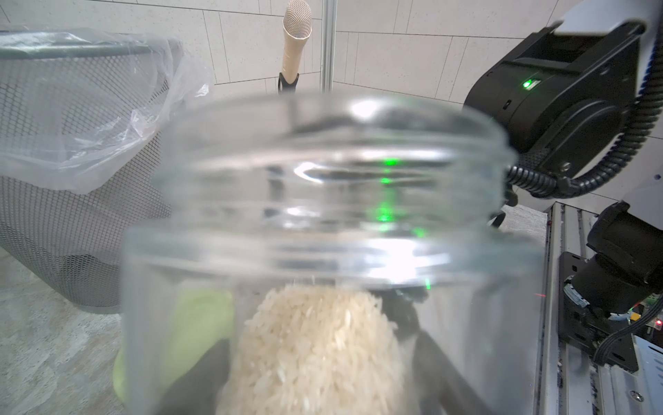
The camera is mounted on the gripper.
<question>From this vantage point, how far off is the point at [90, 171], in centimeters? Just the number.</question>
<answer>20.0</answer>
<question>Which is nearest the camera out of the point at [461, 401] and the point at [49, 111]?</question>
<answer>point at [461, 401]</answer>
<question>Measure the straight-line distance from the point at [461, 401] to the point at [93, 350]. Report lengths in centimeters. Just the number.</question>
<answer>38.3</answer>
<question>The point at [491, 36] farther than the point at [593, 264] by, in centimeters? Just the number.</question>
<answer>20.5</answer>
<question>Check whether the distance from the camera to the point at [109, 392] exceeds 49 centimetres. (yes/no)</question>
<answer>no</answer>
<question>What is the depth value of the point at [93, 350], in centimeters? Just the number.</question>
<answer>27.0</answer>
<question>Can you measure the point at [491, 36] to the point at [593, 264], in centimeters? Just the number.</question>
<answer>50.7</answer>
